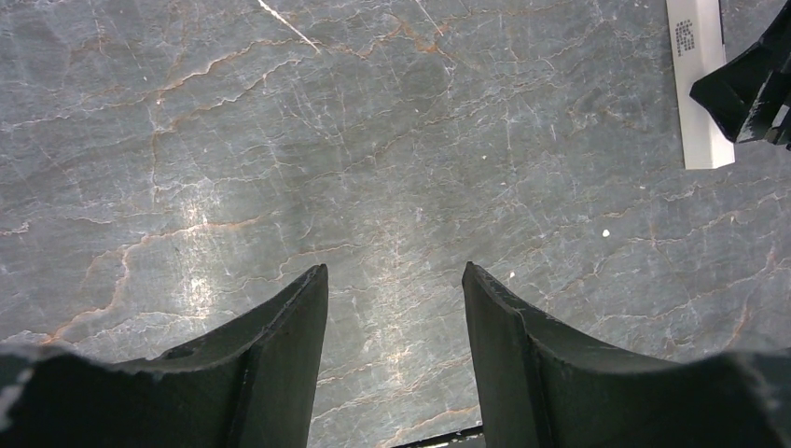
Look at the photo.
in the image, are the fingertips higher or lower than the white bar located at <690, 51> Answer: In the image, the fingertips appear lower than the white bar located at <690, 51>.
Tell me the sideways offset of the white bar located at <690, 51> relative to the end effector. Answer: To line the gripper up with the white bar located at <690, 51>, it needs to move 25.5cm right.
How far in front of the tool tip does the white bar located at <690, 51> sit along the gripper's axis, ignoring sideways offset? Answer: Counting only the direction the gripper points, the white bar located at <690, 51> is ahead of the jaw tips by 25.5cm.
